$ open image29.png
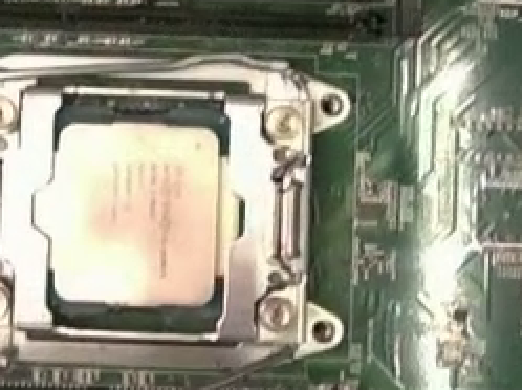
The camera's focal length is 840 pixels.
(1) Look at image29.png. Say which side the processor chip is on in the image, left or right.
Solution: left
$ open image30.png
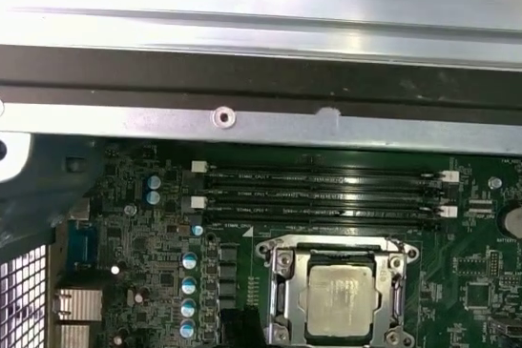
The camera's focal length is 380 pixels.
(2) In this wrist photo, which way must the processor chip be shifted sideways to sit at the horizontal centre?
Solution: left
